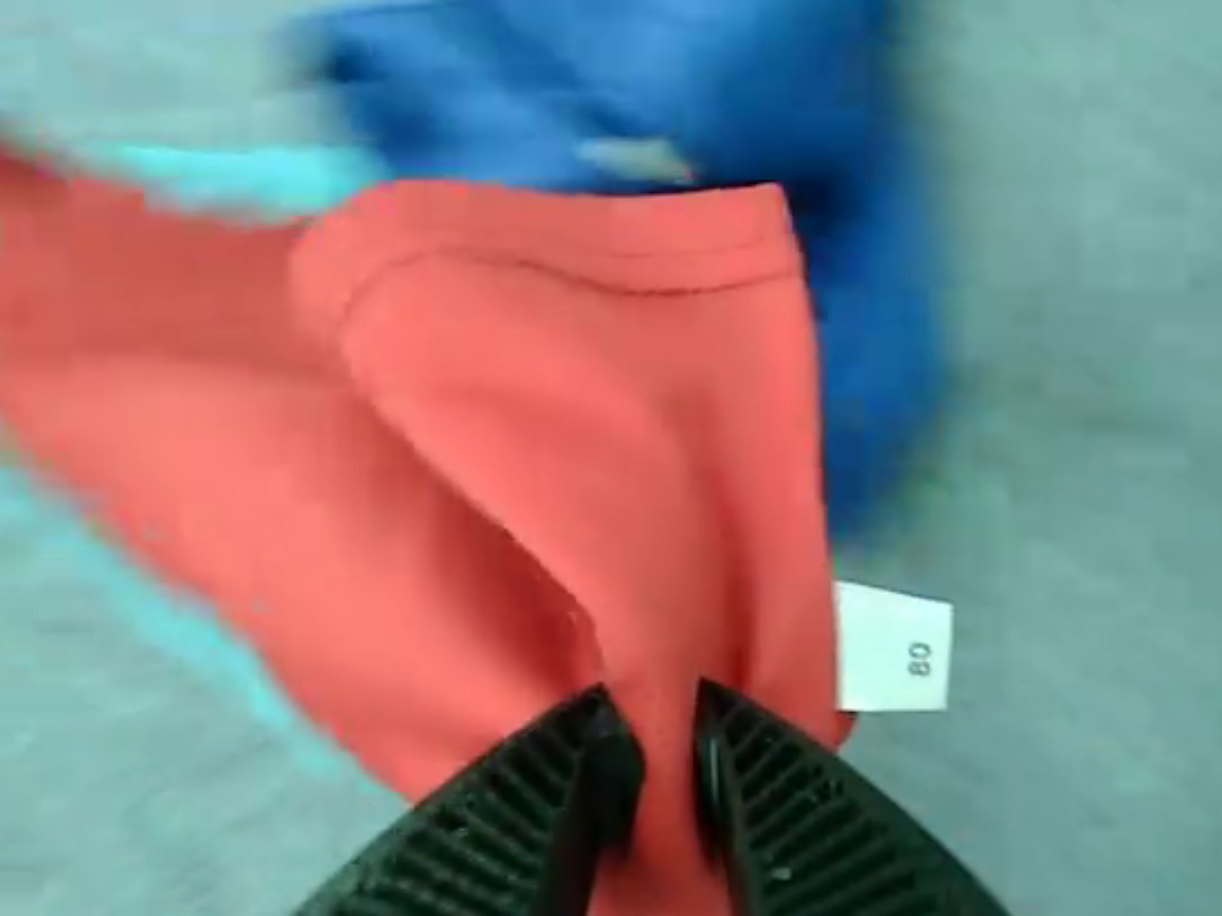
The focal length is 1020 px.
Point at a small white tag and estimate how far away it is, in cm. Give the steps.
Position in the image: (892, 635)
Endpoints: (894, 593), (894, 710)
Size in pixels = 710 − 593 = 117 px
Real size ≈ 3.1 cm
Depth = focal length × real size ÷ size in pixels = 1020 × 3.1 ÷ 117 = 27.0 cm
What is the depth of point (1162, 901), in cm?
26.8
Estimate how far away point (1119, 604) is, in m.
0.263
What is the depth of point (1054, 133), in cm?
25.7
